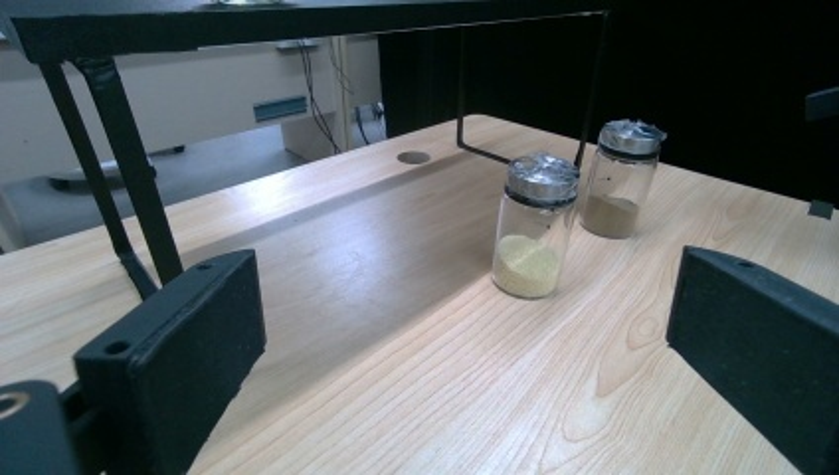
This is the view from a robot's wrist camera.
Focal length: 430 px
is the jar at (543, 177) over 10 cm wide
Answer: Nope
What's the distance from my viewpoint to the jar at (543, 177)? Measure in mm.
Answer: Depth: 348 mm.
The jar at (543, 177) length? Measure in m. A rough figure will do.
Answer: Looks like 0.13 m.
